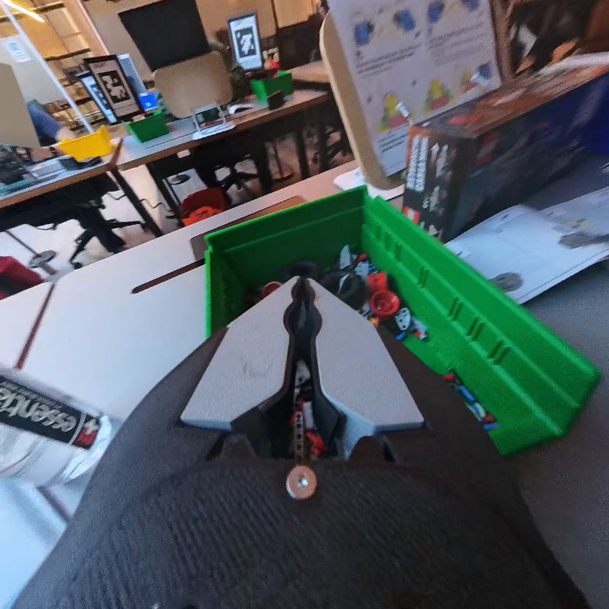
### The point at x=125, y=383 closer than 20 cm to the lens? Answer yes or no.
No.

### Which one is farther, camera-wise: the point at x=540, y=154 or the point at x=501, y=134?
The point at x=540, y=154.

### does the camera sit more than 4.7 cm from the point at x=353, y=367
Answer yes or no.
Yes.

